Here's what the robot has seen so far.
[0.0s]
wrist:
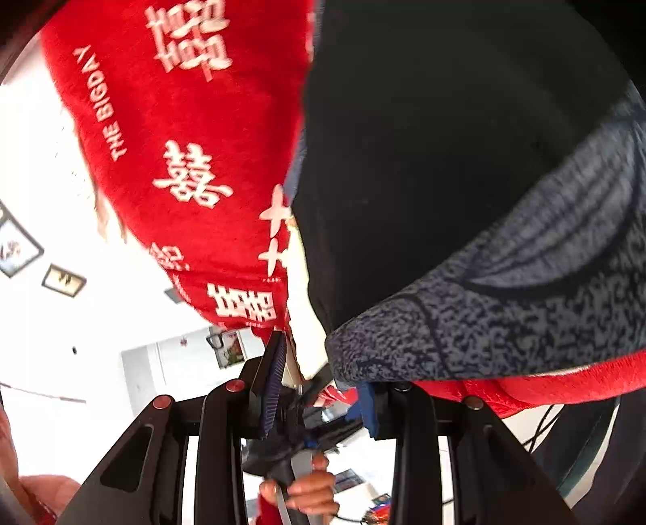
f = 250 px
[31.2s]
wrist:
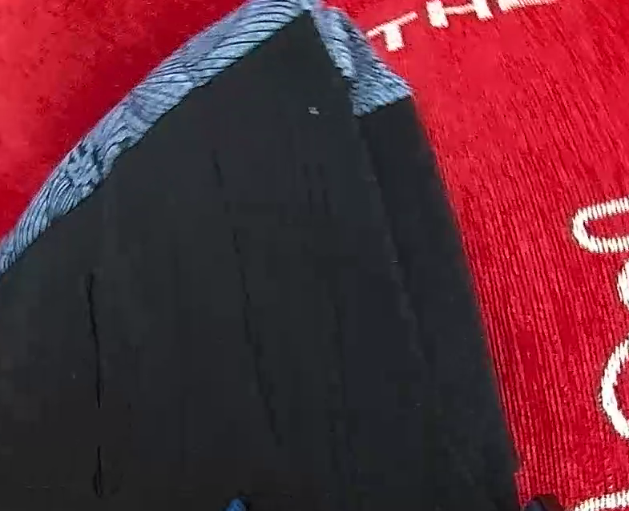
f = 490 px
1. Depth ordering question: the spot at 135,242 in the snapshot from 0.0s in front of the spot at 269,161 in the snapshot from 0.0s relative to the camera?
no
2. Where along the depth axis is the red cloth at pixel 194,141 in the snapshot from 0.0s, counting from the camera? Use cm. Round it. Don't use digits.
forty-one centimetres
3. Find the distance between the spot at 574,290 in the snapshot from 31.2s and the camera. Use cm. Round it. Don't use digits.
fourteen centimetres
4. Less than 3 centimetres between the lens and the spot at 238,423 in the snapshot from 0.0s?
no
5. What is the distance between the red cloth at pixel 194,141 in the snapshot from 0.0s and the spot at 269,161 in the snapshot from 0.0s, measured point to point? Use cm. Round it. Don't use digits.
seventeen centimetres
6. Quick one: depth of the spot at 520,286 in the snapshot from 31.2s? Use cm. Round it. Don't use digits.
fifteen centimetres
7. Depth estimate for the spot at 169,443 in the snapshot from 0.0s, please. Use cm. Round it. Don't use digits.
five centimetres
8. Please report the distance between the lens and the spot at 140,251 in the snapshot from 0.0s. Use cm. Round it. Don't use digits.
seventy-two centimetres
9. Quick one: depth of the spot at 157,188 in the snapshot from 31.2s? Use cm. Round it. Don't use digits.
eighteen centimetres
